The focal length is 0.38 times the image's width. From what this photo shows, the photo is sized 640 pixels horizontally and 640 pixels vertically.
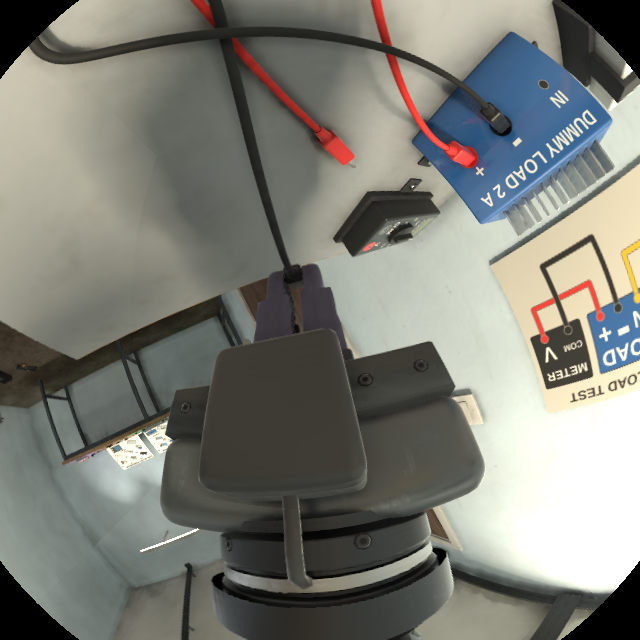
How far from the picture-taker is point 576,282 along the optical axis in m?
0.199

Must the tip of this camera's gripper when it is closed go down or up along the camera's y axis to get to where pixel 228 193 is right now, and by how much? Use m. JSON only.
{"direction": "up", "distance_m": 0.054}

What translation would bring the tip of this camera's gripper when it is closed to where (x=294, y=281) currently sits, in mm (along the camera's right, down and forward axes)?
(0, 0, -15)

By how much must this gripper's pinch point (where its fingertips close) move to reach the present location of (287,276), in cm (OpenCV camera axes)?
(-0.5, -0.3, -1.6)

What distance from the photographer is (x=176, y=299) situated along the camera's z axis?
0.203m

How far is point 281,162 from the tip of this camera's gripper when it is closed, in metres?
0.080

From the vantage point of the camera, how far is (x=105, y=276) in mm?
114

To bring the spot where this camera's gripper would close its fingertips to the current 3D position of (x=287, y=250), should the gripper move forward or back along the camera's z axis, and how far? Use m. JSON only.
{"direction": "forward", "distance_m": 0.088}

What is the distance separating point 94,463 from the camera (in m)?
1.400

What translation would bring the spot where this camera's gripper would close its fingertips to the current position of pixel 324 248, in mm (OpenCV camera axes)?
(20, -66, 135)

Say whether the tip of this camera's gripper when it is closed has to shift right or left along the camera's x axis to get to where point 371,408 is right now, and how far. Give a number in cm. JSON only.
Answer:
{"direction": "right", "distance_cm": 2.9}

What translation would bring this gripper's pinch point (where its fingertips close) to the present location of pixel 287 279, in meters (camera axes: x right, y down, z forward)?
(-0.005, -0.001, -0.016)

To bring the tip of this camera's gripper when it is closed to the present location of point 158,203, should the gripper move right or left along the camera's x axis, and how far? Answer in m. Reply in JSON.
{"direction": "left", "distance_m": 0.072}

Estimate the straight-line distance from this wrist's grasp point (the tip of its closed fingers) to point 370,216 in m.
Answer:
0.122

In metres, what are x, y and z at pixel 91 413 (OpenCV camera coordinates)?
(-2.402, 0.983, 1.584)

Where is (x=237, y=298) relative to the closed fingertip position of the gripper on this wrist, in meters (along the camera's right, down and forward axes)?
(-0.575, -0.131, 1.497)

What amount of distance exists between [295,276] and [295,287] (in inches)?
0.92

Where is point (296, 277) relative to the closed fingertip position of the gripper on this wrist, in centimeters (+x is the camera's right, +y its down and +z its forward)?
(0.1, -0.2, -1.6)
